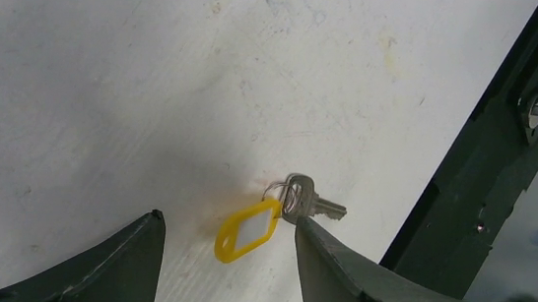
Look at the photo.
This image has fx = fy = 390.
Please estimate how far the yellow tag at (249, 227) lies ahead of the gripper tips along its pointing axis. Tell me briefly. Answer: Around 0.013 meters forward.
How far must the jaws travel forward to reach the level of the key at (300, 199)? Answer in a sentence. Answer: That'd be 0.033 meters.
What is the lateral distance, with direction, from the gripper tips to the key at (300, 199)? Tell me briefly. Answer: From here, 0.034 meters right.
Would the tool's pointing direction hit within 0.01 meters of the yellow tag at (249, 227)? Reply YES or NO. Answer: NO
